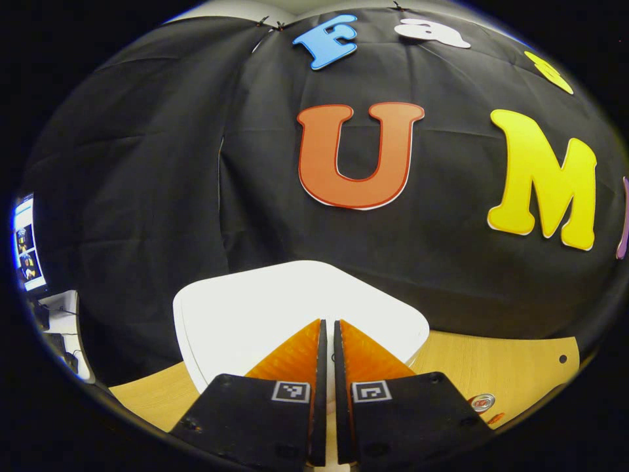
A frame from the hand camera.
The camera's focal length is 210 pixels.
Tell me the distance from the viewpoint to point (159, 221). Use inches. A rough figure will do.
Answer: about 20 in
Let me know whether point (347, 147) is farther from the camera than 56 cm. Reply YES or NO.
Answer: NO
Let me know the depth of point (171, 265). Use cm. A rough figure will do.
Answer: about 56 cm
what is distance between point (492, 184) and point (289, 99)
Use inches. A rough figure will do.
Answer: about 23 in
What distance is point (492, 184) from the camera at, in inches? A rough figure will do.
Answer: about 11 in
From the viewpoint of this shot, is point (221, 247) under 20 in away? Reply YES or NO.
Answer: NO
